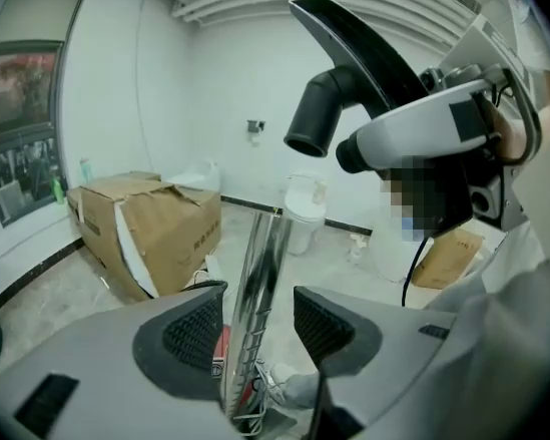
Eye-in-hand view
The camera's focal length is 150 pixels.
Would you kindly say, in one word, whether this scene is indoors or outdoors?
Indoors
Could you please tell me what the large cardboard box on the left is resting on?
The floor
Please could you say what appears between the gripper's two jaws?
A shiny metal tube
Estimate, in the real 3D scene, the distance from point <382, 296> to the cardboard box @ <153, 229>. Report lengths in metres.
1.579 meters
